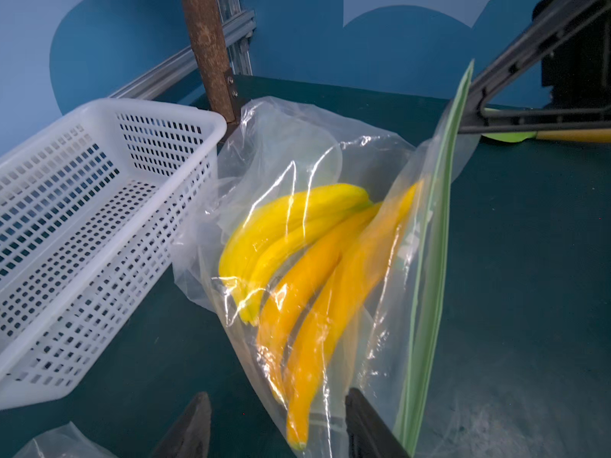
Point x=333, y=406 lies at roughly 15.3 cm from the camera.
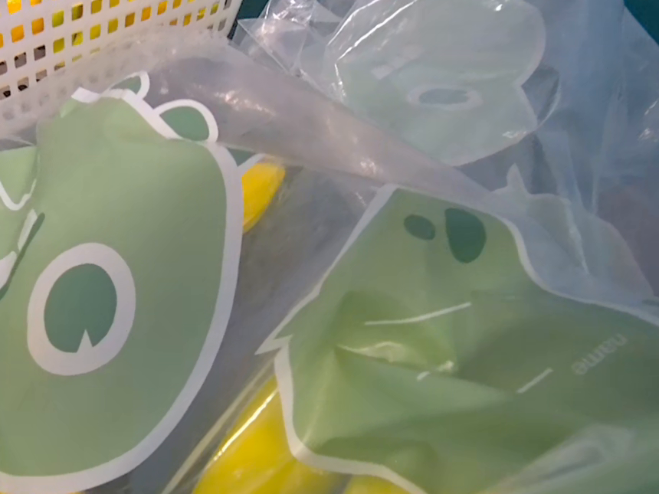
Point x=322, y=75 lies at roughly 30.0 cm from the camera.
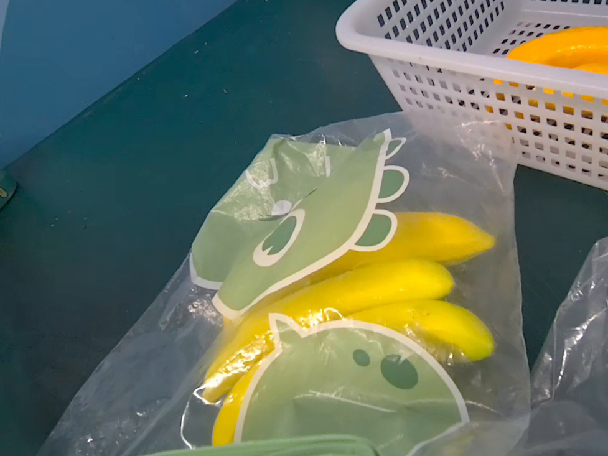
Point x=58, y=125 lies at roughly 72.6 cm from the camera.
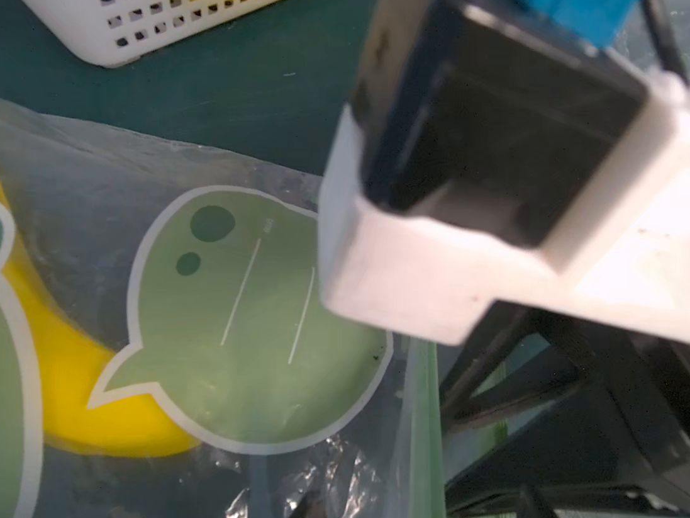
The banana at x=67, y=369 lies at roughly 16.3 cm from the camera.
